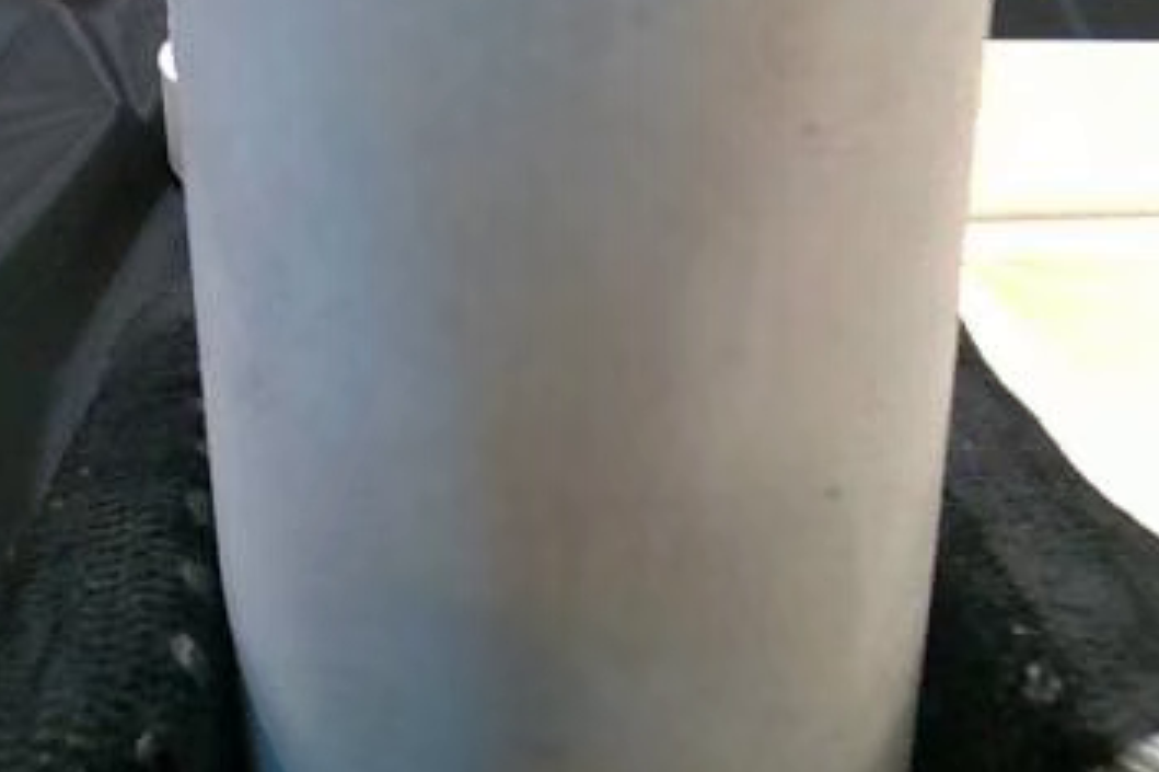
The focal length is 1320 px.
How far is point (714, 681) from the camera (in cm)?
5.4
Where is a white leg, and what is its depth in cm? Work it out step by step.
Location: (576, 254)
Opposite edges: (201, 318), (953, 318)
Size in pixels = 953 - 201 = 752 px
Real size ≈ 3.2 cm
Distance from the camera = focal length × real size / size in pixels = 1320 × 3.2 / 752 = 5.6 cm
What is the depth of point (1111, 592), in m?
0.059
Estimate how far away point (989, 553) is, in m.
0.060
